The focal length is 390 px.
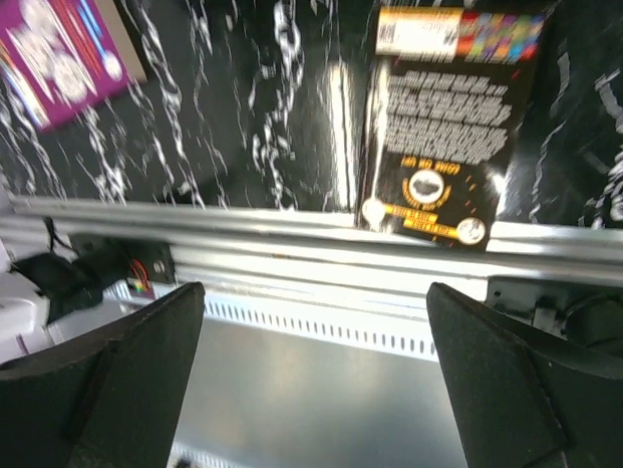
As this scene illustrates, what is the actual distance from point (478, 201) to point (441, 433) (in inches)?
12.37

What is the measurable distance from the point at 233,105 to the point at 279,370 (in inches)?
14.15

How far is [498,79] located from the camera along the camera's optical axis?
0.30 meters

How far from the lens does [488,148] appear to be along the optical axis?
318mm

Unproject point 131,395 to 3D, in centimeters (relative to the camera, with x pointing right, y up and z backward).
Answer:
(-4.3, -3.8, -9.3)

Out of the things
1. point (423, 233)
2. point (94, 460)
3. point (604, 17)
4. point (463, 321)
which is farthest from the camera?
point (423, 233)

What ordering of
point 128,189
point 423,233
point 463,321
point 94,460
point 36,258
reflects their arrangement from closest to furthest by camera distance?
point 94,460
point 463,321
point 423,233
point 36,258
point 128,189

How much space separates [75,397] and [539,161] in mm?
358

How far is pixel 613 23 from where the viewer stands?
0.898 feet

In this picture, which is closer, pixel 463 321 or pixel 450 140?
pixel 463 321

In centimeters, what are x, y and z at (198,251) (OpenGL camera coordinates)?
(-15.2, -2.4, -53.1)

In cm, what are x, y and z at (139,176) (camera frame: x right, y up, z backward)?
(-22.5, 7.6, -51.9)

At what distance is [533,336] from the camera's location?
89 millimetres

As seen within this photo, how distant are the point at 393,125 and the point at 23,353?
0.83 meters

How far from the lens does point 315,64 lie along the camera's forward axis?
14.54 inches

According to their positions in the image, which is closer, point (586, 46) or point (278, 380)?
point (586, 46)

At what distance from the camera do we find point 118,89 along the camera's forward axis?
1.481 feet

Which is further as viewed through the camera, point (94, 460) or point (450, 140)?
point (450, 140)

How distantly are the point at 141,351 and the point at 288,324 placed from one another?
427mm

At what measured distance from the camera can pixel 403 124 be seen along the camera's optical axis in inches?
13.39

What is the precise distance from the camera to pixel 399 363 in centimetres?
46.6

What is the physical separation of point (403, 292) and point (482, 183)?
15.1 centimetres

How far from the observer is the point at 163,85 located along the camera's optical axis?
447 millimetres
